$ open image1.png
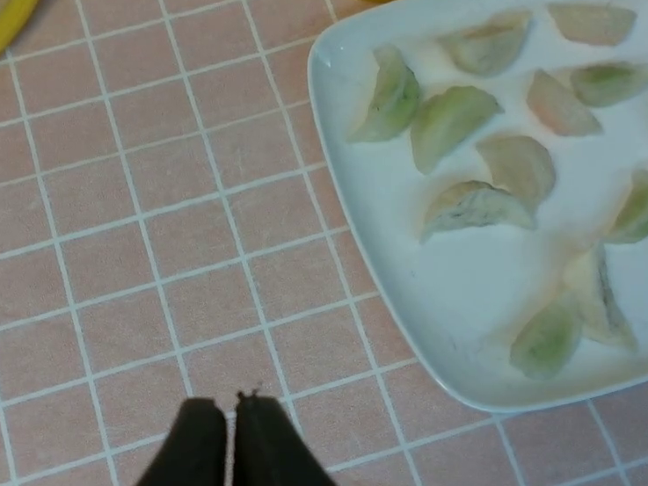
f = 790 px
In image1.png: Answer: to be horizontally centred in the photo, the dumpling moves left.
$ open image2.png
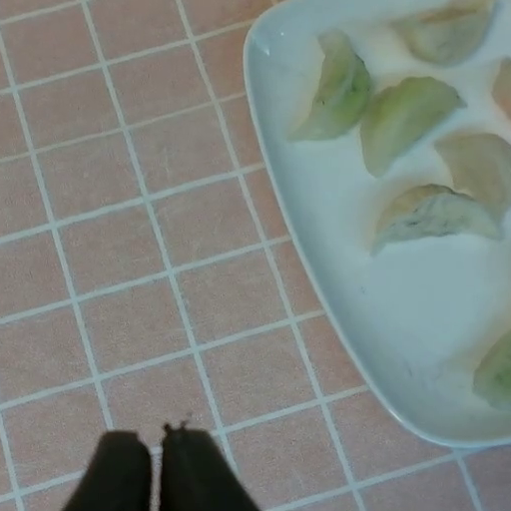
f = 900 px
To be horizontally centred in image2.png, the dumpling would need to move left.
